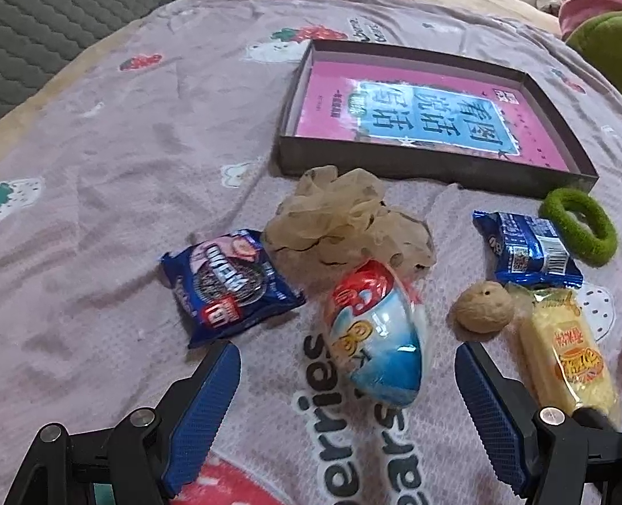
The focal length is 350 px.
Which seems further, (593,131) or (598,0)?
(598,0)

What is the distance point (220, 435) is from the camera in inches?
6.00

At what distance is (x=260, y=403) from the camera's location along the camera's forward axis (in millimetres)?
164

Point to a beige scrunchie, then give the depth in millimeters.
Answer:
(345, 221), 173 millimeters

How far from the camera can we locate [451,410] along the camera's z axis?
0.15 m

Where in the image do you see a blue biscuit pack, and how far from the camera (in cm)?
(525, 247), 19.4 cm

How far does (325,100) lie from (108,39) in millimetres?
606

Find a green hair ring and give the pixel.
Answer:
(579, 227)

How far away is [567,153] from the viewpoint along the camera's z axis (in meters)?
0.29

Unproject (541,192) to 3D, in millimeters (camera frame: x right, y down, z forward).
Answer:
(203, -54, 261)

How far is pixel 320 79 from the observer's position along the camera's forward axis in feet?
1.23

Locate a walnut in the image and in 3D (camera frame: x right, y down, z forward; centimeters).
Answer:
(483, 306), at (9.2, 3.0, 17.0)

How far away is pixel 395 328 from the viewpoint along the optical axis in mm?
139

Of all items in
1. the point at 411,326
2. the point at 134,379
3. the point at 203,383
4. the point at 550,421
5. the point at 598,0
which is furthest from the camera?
the point at 598,0

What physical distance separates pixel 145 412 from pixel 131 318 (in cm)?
13.1

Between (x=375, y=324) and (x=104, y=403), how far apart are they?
0.15m

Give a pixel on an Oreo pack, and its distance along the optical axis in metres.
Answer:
[228,286], 0.184 metres

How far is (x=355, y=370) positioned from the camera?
0.466 ft

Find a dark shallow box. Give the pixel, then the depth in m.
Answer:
(434, 118), 0.327 m

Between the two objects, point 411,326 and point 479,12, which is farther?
point 479,12

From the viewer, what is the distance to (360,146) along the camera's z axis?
10.13 inches

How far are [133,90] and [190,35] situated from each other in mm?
202

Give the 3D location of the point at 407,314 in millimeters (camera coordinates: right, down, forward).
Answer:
(40, 26, 141)
